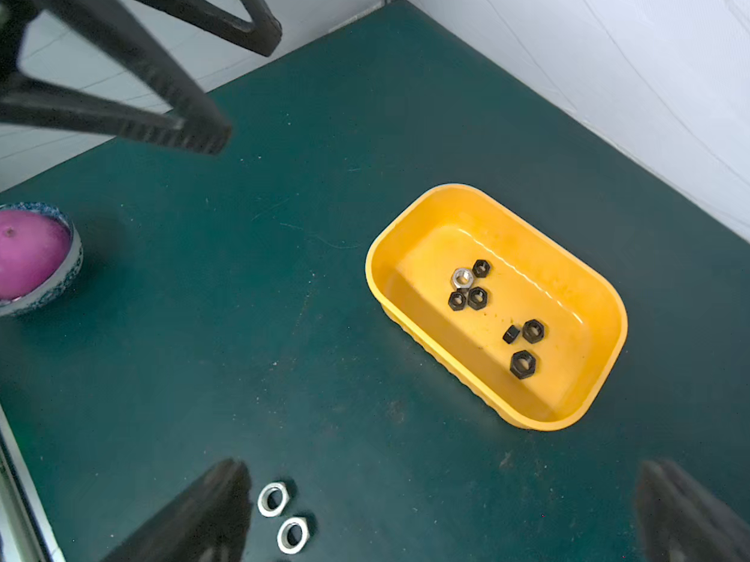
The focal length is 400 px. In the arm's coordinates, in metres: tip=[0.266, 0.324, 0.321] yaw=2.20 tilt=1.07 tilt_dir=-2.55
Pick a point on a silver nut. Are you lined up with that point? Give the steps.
Silver nut: pixel (461, 277)
Going straight down, the gripper lands at: (410, 534)
Gap right in the picture: about 0.049 m
Gap up in the picture: about 0.240 m
Picture right, in the arm's axes = (cos(yaw), sin(yaw)) = (cos(2.20), sin(2.20)) = (-0.589, 0.808)
Picture up, in the arm's axes = (-sin(yaw), cos(yaw)) = (-0.808, -0.589)
Move = gap right * picture right + gap up * picture up = 0.049 * (-0.589, 0.808) + 0.240 * (-0.808, -0.589) = (-0.223, -0.102) m
Target = tip + move = (0.266, 0.324) + (-0.223, -0.102) = (0.043, 0.222) m
Distance to move = sqrt((-0.223)^2 + (-0.102)^2) = 0.245 m
Lined up (within 0.02 m)? 0.245 >= 0.02, so no
